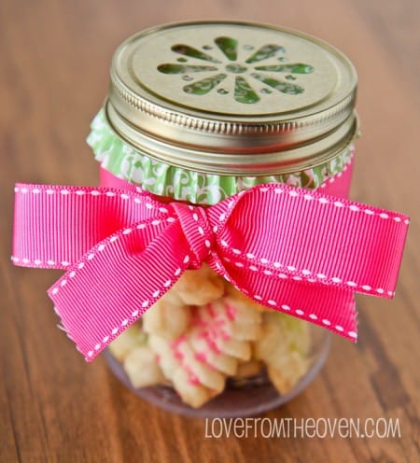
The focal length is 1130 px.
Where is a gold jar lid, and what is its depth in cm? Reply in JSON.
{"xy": [232, 97], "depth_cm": 34.2}
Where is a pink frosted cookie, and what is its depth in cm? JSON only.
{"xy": [208, 348], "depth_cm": 36.6}
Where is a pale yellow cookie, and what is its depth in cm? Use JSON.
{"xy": [199, 286], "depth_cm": 35.3}
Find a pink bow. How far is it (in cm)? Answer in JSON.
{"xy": [222, 234], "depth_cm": 33.9}
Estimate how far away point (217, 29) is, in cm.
38.0
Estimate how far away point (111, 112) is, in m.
0.358
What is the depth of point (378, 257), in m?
0.336
